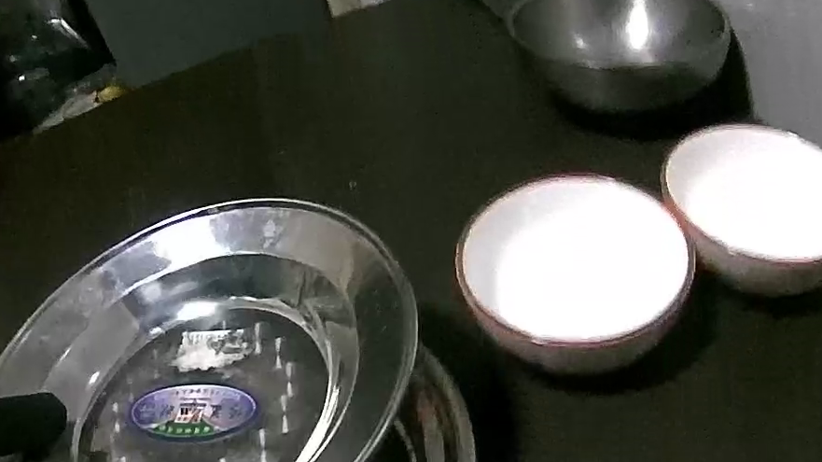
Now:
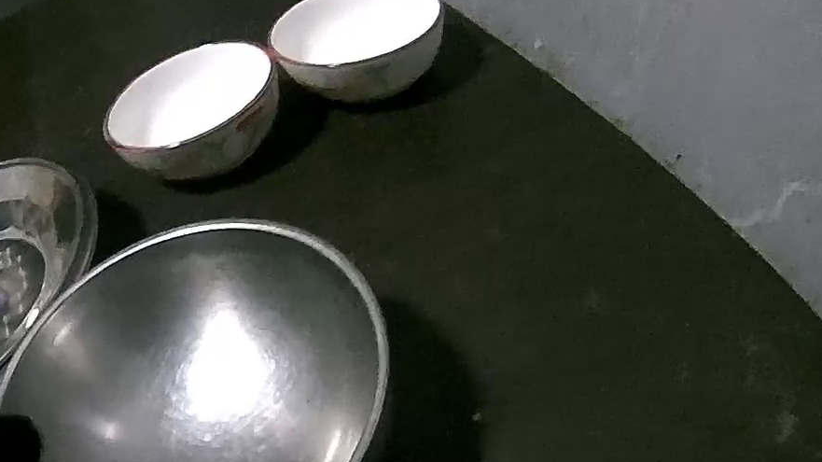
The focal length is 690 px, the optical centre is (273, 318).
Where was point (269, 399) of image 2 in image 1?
out of view
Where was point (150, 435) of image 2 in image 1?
out of view
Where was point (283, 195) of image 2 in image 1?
[677, 416]
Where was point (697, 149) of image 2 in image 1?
out of view
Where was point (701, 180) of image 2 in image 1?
out of view
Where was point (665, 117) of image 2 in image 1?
out of view
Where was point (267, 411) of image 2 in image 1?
out of view
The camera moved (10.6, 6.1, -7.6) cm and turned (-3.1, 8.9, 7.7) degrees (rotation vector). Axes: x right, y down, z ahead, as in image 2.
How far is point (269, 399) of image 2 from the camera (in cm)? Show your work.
Same point in image 1: out of view, so can't triangulate
Depth ≈ 19.8 cm
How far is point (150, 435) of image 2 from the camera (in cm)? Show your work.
Same point in image 1: out of view, so can't triangulate
Depth ≈ 20.4 cm
